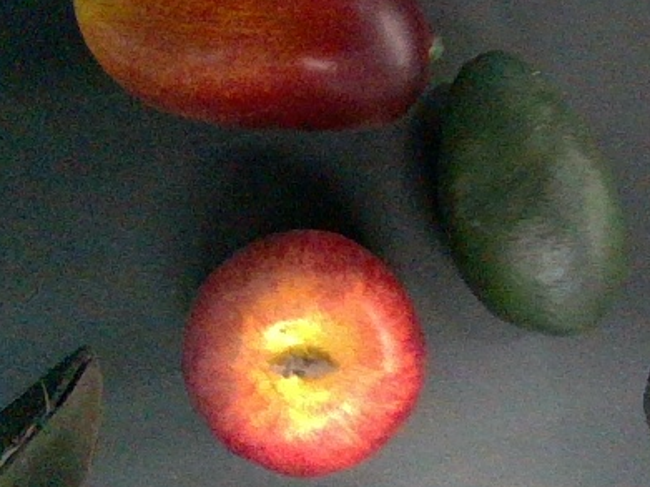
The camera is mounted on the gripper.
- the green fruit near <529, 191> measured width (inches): 2
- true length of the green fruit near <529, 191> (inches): 4
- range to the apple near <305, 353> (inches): 7
